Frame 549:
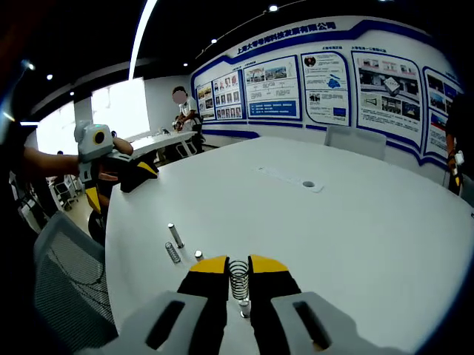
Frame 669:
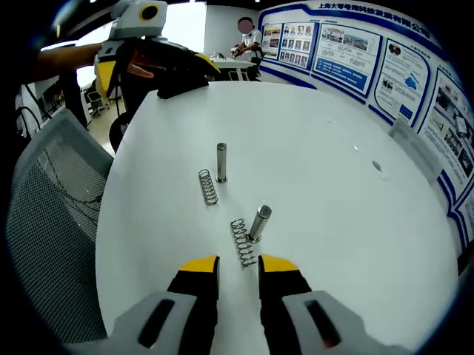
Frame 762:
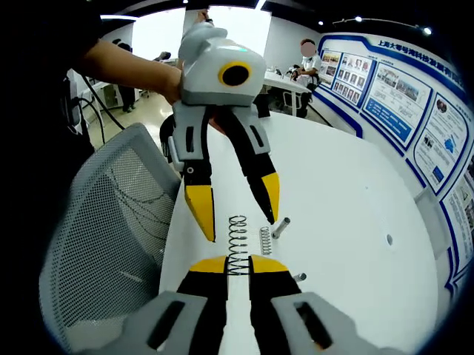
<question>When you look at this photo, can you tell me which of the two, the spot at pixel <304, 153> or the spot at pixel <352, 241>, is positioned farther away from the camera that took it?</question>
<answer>The spot at pixel <304, 153></answer>
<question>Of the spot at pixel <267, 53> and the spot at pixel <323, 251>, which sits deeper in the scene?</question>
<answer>The spot at pixel <267, 53></answer>
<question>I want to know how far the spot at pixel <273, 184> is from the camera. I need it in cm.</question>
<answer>Roughly 15 centimetres</answer>
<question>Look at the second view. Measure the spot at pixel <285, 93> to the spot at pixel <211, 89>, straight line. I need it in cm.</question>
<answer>Roughly 31 centimetres</answer>
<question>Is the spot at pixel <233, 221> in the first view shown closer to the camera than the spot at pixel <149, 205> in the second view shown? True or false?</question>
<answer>False</answer>
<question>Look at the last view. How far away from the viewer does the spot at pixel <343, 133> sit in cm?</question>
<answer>Roughly 75 centimetres</answer>
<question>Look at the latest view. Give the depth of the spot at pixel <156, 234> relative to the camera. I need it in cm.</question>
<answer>Roughly 26 centimetres</answer>
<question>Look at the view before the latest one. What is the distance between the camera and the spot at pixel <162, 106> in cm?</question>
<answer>Roughly 41 centimetres</answer>
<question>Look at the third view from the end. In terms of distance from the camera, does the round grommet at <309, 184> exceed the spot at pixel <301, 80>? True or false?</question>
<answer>False</answer>
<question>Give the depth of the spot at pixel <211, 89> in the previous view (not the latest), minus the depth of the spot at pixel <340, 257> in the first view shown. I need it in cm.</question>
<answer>31 centimetres</answer>
